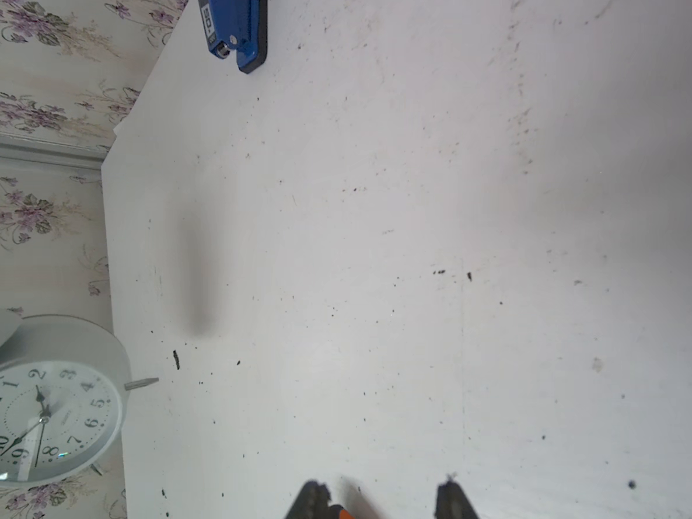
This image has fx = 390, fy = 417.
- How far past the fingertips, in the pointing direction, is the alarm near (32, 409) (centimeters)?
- About 18.7 cm, forward only.
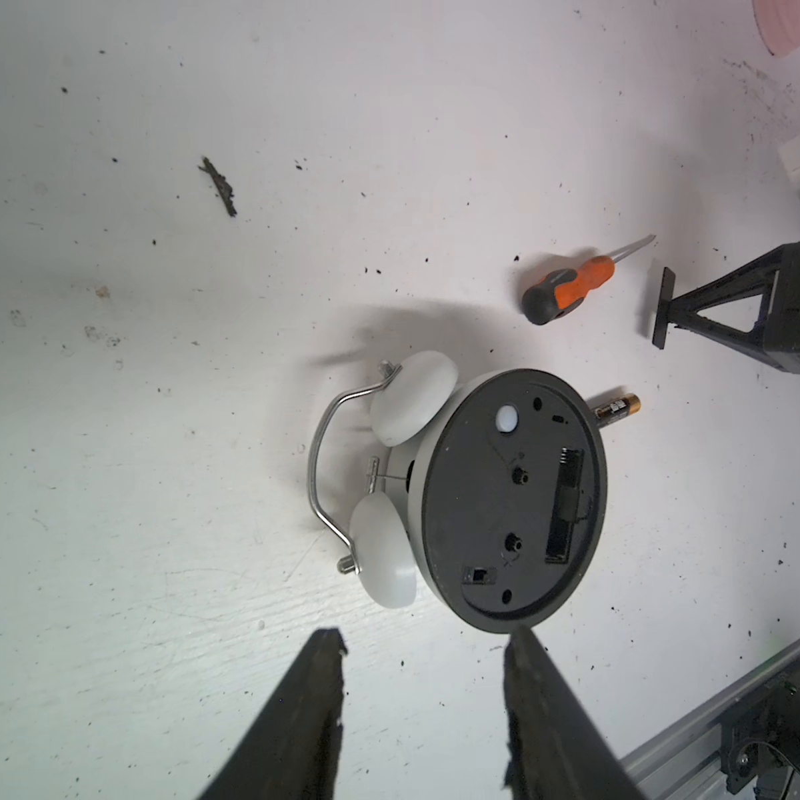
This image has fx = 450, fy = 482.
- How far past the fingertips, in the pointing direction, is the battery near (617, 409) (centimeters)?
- About 21.2 cm, forward only.
